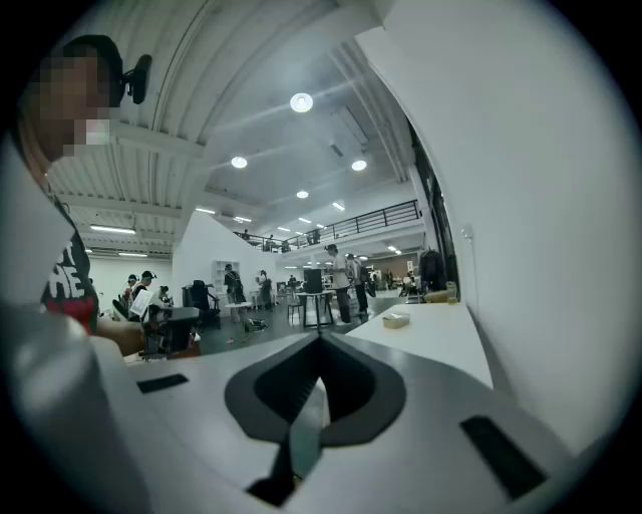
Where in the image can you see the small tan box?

(397,319)

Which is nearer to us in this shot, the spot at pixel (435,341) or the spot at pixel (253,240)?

spot at pixel (435,341)

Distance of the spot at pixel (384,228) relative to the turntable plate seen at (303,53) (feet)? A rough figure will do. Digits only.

No turntable plate visible

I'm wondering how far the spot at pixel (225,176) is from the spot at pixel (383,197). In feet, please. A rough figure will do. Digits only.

23

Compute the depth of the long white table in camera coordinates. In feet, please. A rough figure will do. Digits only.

2

